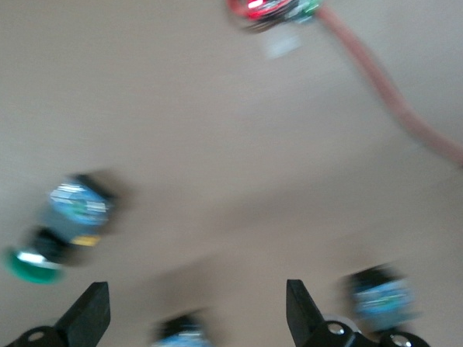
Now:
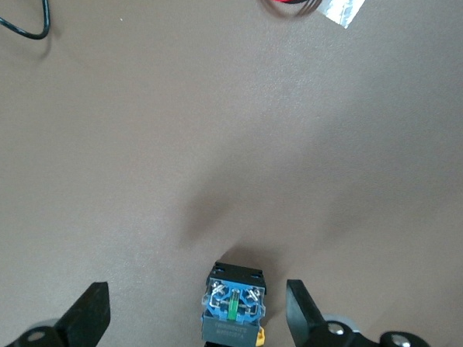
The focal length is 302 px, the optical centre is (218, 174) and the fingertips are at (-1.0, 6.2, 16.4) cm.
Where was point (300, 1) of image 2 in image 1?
[253, 20]
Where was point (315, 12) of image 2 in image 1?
[260, 34]
